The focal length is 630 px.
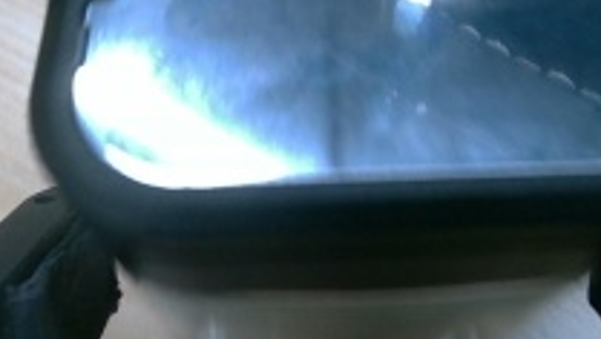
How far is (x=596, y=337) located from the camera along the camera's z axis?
0.138 m

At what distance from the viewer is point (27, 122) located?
166mm

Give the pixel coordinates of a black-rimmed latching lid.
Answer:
(383, 35)

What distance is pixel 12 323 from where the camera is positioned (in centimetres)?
6.6

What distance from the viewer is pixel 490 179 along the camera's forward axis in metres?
0.060
